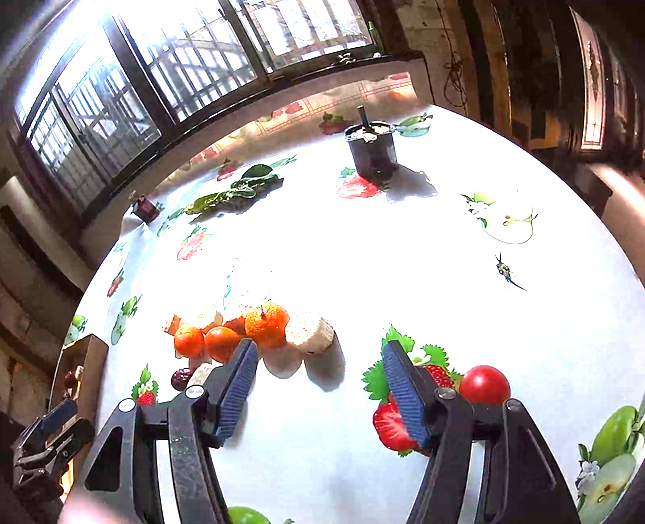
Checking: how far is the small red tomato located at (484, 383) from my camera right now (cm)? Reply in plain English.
The small red tomato located at (484, 383) lies at roughly 10.1 centimetres from the camera.
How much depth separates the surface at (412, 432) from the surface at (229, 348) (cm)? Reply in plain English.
Depth-wise, the surface at (229, 348) exceeds the surface at (412, 432) by 10.6 centimetres.
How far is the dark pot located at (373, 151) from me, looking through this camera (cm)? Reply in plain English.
The z-distance from the camera to the dark pot located at (373, 151) is 25.8 centimetres.
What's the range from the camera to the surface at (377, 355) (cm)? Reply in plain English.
The distance between the lens and the surface at (377, 355) is 15.6 centimetres.
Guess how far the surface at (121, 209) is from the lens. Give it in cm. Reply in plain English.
The surface at (121, 209) appears at a camera distance of 119.5 centimetres.
